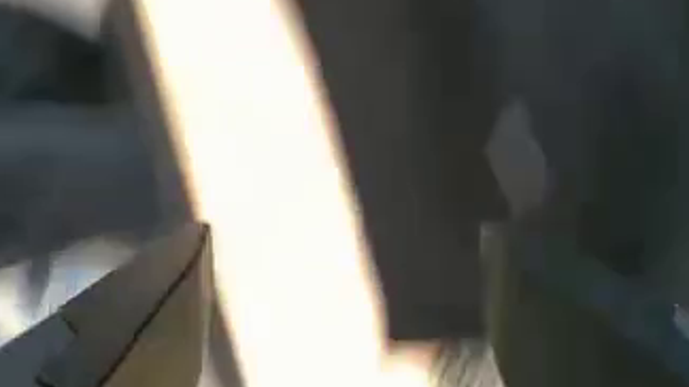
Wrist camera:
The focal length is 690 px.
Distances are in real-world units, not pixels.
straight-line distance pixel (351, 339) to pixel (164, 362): 13 cm
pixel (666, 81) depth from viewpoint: 15 cm
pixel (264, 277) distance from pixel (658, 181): 12 cm
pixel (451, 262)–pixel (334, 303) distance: 4 cm
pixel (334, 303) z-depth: 21 cm
